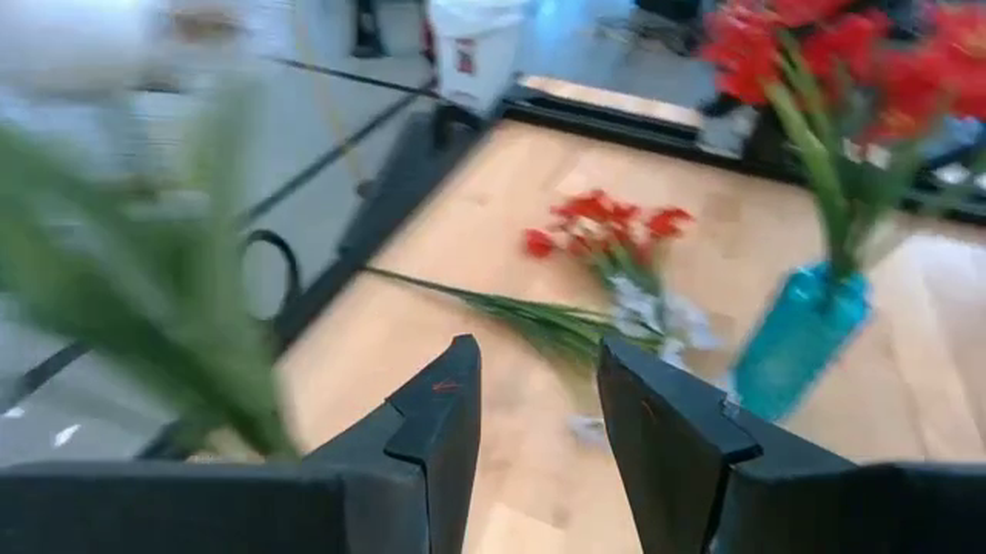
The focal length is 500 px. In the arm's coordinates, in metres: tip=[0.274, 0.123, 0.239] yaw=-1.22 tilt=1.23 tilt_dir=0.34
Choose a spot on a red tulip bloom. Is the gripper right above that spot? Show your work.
Red tulip bloom: pixel (539, 243)
Spot straight below the gripper: below the image
Error right in the image: about 0.043 m
Error up in the image: about 0.360 m
Image right, in the arm's axes = (cos(yaw), sin(yaw)) = (cos(-1.22), sin(-1.22)) = (0.344, -0.939)
Image up, in the arm's axes = (-sin(yaw), cos(yaw)) = (0.939, 0.344)
Move = error right * image right + error up * image up = 0.043 * (0.344, -0.939) + 0.360 * (0.939, 0.344) = (0.353, 0.083) m
New position = tip + move = (0.274, 0.123) + (0.353, 0.083) = (0.627, 0.206) m
Distance to move = sqrt(0.353^2 + 0.083^2) = 0.363 m
Lined up (within 0.02 m)? 0.363 >= 0.02, so no
